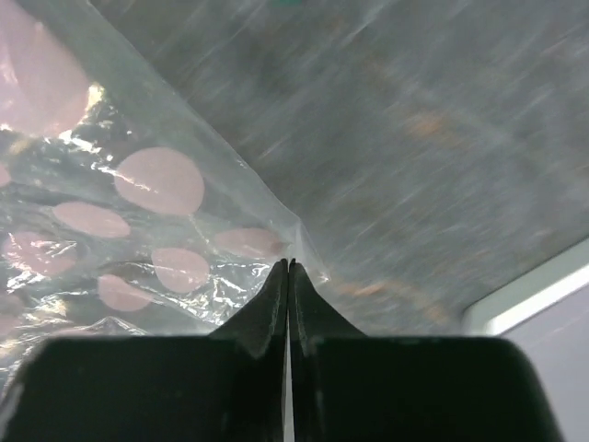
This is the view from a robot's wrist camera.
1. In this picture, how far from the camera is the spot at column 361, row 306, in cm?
About 25 cm.
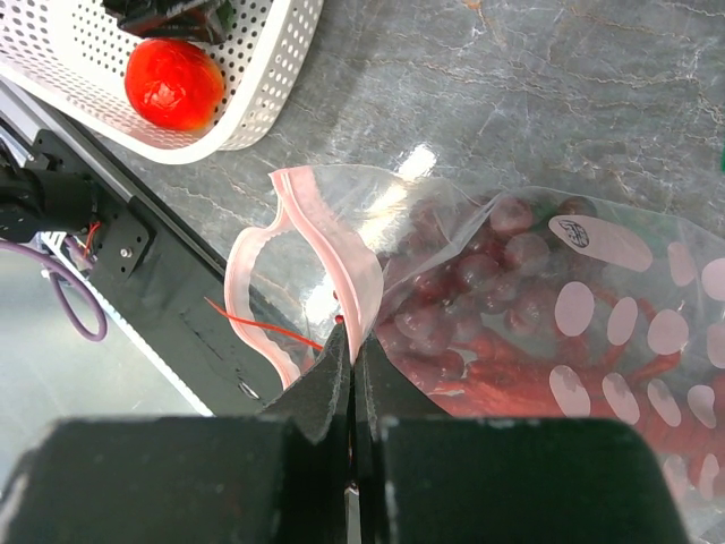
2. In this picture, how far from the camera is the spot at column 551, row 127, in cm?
About 32 cm.
